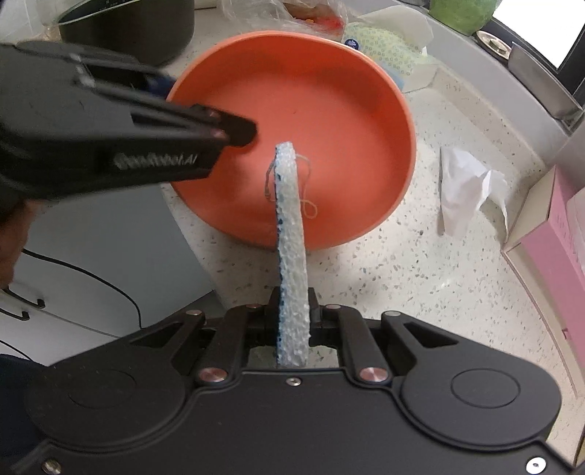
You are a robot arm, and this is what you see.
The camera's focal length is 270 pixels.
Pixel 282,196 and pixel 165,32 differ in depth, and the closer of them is pixel 282,196.
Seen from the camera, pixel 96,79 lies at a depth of 9.4 cm.
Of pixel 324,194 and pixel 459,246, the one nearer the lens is pixel 324,194.
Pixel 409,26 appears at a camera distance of 26.7 cm.
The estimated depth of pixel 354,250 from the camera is 20.1 cm.
